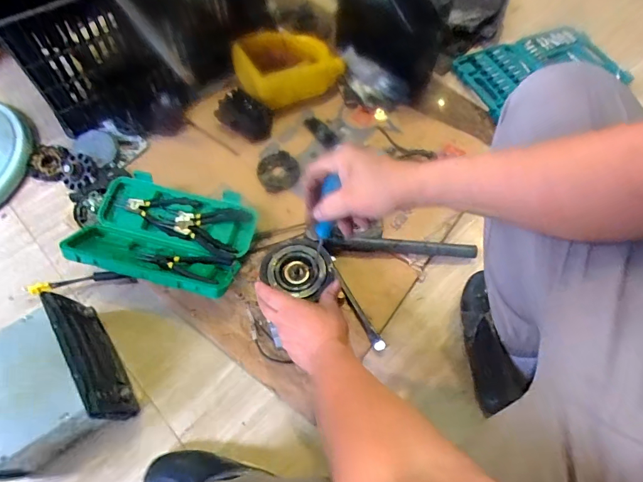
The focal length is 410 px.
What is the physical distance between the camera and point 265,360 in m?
0.699

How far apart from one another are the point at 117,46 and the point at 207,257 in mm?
490

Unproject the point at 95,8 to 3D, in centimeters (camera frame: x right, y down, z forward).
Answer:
(-42.3, -43.5, 76.6)

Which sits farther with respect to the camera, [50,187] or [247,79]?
[247,79]

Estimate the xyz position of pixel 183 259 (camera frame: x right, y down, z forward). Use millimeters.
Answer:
(-246, 33, 731)

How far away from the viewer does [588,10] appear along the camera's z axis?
1.362 meters

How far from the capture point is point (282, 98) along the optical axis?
3.414 feet

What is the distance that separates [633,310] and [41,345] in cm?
71.6

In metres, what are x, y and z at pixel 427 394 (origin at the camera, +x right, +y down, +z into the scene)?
(0.178, 0.258, 0.688)

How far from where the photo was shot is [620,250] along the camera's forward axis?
0.368 meters

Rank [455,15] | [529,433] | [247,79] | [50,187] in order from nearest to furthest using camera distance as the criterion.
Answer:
[529,433] < [50,187] < [247,79] < [455,15]

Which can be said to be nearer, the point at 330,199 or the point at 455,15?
the point at 330,199

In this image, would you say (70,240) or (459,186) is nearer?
(459,186)

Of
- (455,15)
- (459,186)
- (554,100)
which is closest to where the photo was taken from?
(459,186)

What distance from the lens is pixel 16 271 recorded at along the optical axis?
2.481 feet

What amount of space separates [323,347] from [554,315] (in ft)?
0.771

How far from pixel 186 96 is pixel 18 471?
770 millimetres

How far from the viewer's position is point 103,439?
645 mm

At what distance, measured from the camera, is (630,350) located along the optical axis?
1.065ft

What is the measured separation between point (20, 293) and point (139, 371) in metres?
0.267

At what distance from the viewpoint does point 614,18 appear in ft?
4.464

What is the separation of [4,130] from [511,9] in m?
1.455

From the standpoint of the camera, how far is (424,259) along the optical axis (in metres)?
0.794
